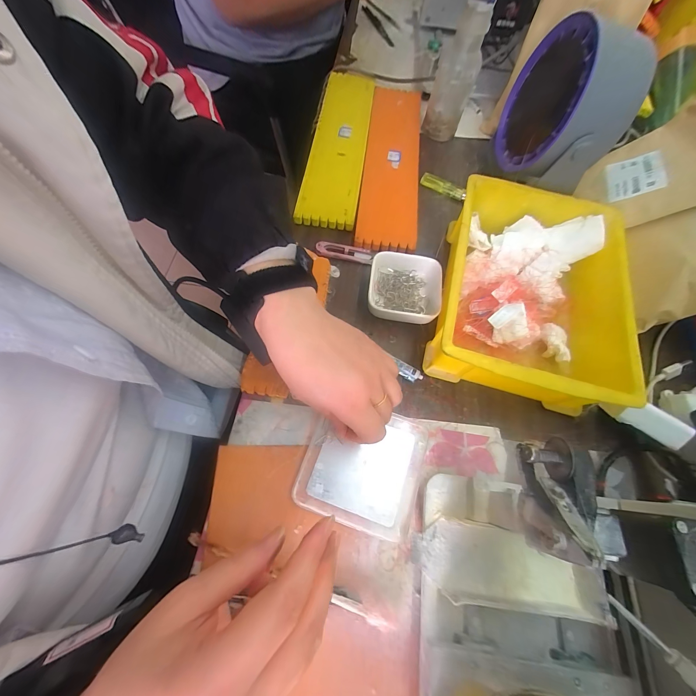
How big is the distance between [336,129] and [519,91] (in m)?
0.272

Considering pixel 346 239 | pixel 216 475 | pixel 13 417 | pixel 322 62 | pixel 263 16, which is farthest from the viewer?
pixel 322 62

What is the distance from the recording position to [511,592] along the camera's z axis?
0.758 ft

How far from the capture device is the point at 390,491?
273mm

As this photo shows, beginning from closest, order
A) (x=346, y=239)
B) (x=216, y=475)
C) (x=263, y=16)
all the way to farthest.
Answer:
(x=216, y=475)
(x=346, y=239)
(x=263, y=16)

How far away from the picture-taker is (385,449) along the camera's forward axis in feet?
0.946

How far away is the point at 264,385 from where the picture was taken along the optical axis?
30.0 cm

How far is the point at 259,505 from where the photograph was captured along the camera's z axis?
26.9 centimetres

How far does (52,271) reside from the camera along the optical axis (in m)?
0.164

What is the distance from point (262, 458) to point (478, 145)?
56.9 centimetres

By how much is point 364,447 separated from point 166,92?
1.102 feet

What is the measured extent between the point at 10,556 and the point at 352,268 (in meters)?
0.352

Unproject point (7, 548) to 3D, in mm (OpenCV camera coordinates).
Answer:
(-173, 102, 150)

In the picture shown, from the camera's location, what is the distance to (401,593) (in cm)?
24.6

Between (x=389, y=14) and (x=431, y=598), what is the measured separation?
3.491 ft

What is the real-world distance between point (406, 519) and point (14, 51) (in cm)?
37.6

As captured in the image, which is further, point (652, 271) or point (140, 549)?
point (652, 271)

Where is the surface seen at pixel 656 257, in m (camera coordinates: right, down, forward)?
(0.339, -0.099, 0.323)

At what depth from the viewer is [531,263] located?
360 mm

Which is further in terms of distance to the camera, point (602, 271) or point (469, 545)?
point (602, 271)

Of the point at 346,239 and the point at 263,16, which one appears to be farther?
the point at 263,16

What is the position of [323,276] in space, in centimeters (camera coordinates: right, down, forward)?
(-3.1, -9.1, 37.5)

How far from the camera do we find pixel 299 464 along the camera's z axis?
0.924 feet
